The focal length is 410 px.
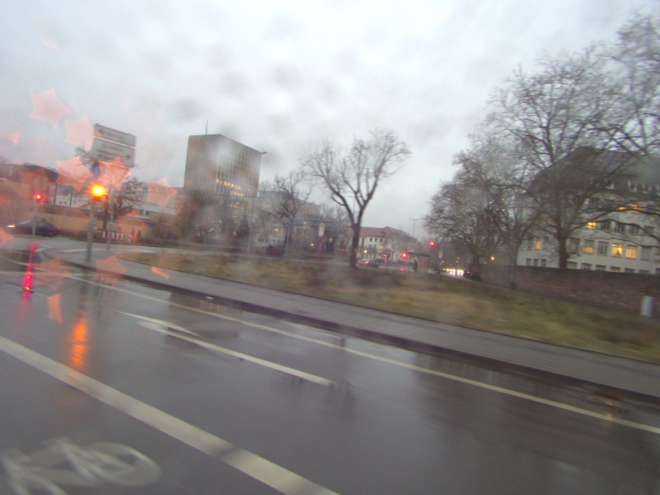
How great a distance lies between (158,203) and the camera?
17.1 m

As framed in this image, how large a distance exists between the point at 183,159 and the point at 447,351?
1375 centimetres

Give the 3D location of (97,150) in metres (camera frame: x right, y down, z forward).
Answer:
(-9.06, -3.64, 15.48)

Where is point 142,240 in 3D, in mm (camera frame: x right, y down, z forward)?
(-7972, -274, 16878)

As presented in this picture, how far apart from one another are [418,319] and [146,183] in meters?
12.4

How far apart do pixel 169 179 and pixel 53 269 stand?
18.5 feet

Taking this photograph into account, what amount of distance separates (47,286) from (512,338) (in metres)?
16.0

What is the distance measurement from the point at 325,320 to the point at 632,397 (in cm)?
574

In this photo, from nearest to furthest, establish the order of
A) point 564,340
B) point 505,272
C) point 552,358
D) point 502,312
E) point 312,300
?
point 552,358, point 564,340, point 312,300, point 502,312, point 505,272

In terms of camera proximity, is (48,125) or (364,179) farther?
(364,179)

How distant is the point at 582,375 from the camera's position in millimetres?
7348

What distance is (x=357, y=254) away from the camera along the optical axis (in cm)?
3102

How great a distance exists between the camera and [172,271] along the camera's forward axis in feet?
51.6

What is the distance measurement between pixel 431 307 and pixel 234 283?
6.76 meters

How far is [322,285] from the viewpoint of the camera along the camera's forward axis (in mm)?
14730

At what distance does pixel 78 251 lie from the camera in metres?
15.5

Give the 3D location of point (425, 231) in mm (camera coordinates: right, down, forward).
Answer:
(13349, -2140, 58555)

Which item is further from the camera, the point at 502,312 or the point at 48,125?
the point at 48,125

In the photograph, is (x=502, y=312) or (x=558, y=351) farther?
(x=502, y=312)

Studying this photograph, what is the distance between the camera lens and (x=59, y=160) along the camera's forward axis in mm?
15040

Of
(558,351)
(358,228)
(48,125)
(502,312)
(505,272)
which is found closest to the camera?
(558,351)

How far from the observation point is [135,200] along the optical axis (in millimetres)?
16669

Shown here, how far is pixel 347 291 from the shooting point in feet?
47.1
